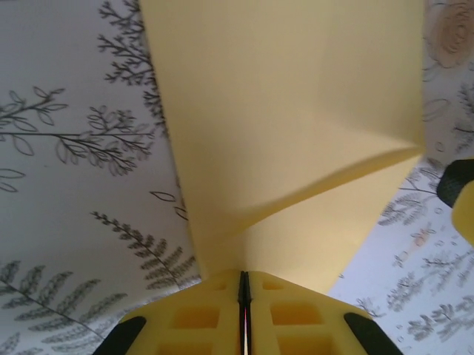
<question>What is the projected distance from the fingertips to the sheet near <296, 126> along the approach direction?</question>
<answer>1.0 inches</answer>
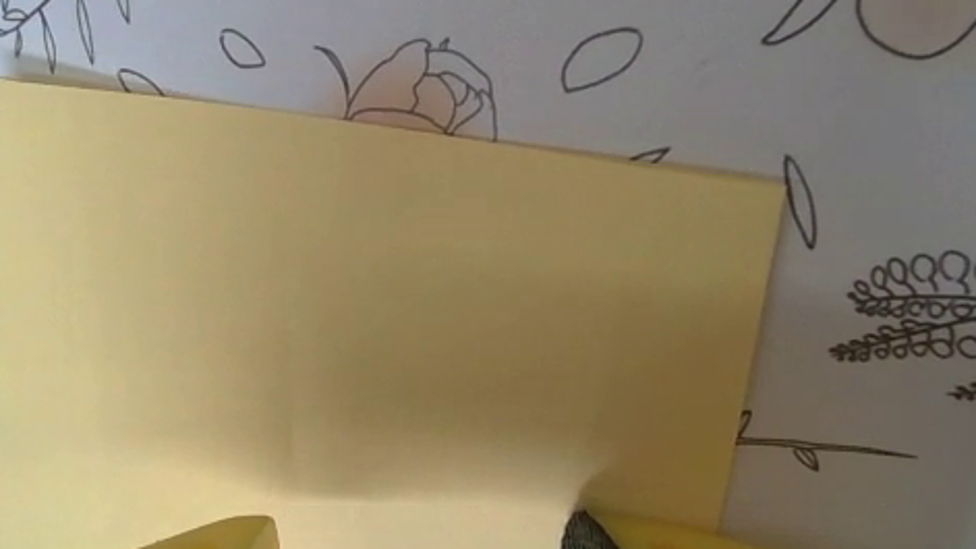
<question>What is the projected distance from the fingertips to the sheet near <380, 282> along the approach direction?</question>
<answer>0.4 inches</answer>
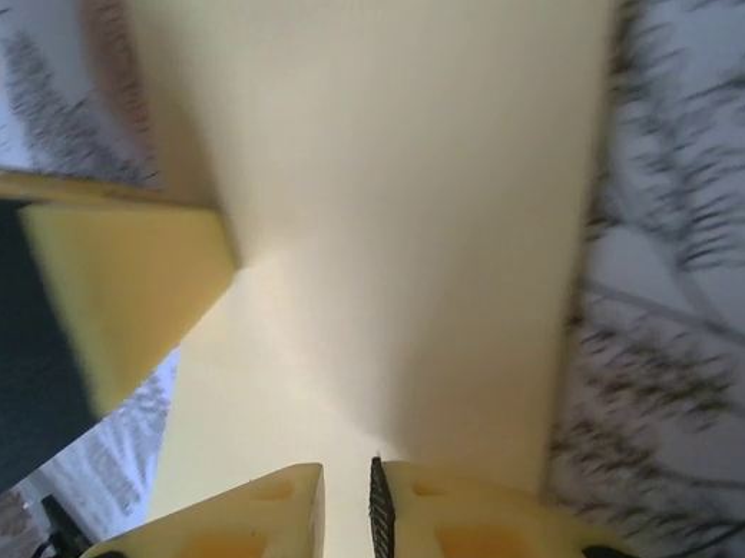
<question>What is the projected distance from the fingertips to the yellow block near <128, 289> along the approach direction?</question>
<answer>0.5 inches</answer>
